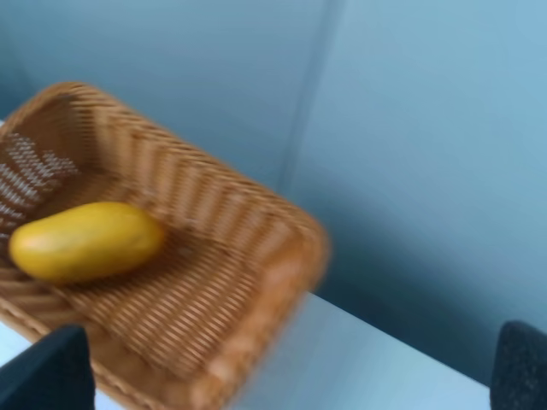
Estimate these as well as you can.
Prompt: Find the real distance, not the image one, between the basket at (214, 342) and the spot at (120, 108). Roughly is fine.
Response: Approx. 24 centimeters.

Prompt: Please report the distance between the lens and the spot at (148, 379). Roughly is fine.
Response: Approx. 42 centimeters.

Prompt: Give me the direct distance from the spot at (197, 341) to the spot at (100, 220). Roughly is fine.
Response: Approx. 14 centimeters.

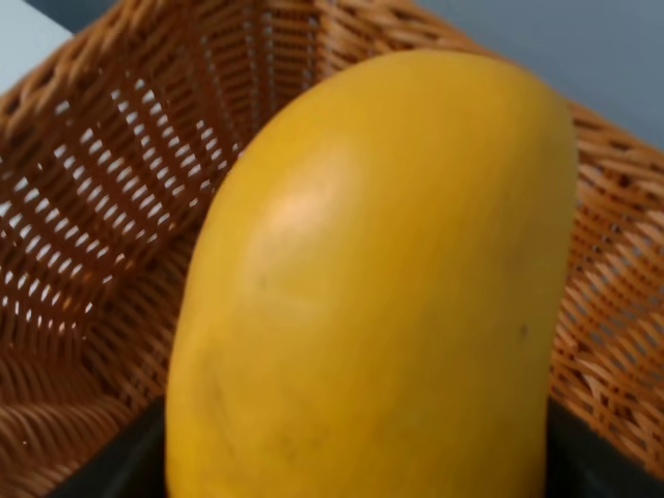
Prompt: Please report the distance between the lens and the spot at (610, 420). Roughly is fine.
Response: Approx. 26 centimeters.

